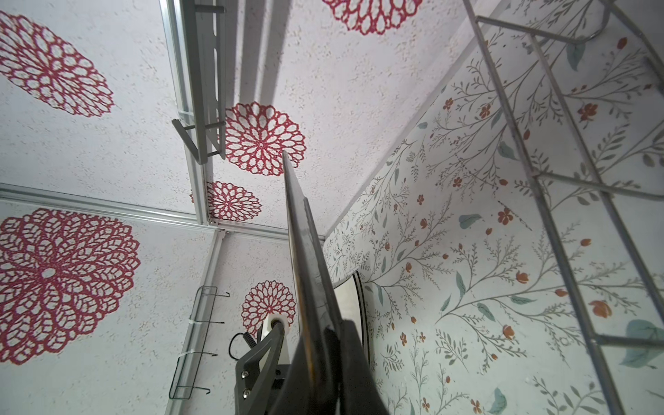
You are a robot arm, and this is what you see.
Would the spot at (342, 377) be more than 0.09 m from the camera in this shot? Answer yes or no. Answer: no
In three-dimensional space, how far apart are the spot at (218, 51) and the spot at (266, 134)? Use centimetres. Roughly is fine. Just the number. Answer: 23
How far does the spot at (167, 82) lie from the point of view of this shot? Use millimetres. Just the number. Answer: 423
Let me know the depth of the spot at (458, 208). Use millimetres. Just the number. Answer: 315
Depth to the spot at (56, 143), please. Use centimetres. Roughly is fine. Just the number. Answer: 52
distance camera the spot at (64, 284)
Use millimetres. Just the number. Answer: 600
